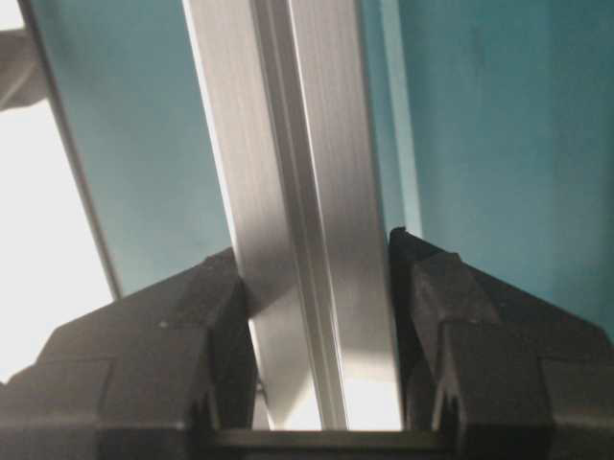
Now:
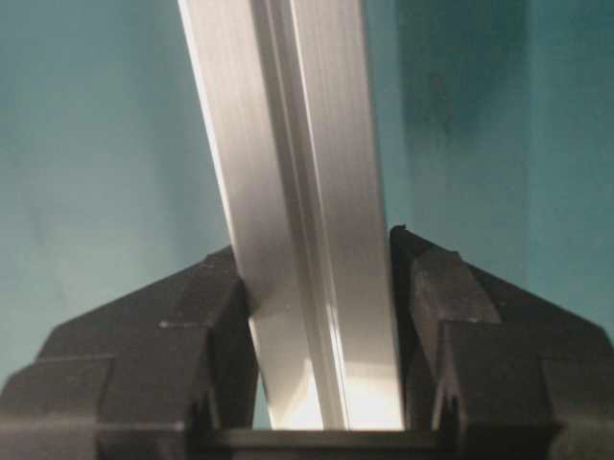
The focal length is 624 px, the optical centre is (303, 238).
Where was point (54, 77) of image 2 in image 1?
hidden
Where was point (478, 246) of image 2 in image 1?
[497, 149]
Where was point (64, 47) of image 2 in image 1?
hidden
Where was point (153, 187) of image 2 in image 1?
hidden
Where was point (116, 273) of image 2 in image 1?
hidden
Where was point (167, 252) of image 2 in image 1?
hidden
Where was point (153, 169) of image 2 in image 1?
hidden
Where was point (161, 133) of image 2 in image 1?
hidden
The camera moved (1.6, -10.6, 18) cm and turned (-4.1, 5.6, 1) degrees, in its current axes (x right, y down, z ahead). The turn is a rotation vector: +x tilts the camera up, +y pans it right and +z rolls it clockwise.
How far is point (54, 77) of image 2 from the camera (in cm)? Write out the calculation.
Match in image 1: hidden, so can't triangulate
Depth by eye ~ 27.7 cm
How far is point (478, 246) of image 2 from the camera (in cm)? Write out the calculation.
Match in image 1: (497, 149)
Lens distortion: small
Corrected for the turn = (497, 149) rotated by (4.1, -5.6, -1) degrees = (432, 103)
Disparity in y = 103 - 246 = -143 px
Pixels from centre = 103 - 238 = -135 px
Depth = (focal length * move down - pixels from centre * move ahead) / disparity = (624 * (-10.6) - (-135) * 18) / (-143) = (-6614.4 - (-2430)) / (-143) = -4184.4 / (-143) = 29.3 cm
